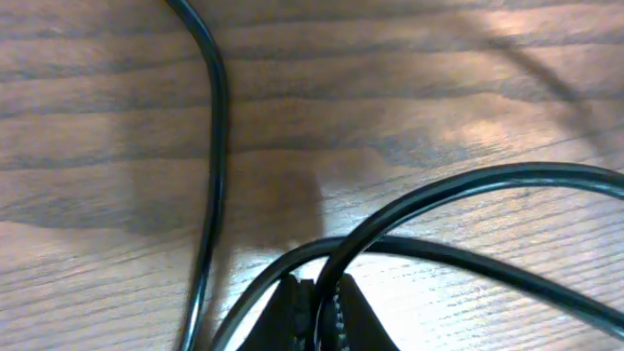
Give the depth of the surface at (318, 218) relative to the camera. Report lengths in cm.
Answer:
11.1
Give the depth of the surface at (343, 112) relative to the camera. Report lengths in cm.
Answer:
10.5
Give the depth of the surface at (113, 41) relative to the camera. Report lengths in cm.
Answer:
9.4
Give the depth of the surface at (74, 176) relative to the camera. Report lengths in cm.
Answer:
10.0
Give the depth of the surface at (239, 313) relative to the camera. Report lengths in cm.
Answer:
10.8
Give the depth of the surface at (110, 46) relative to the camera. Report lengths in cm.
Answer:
9.4
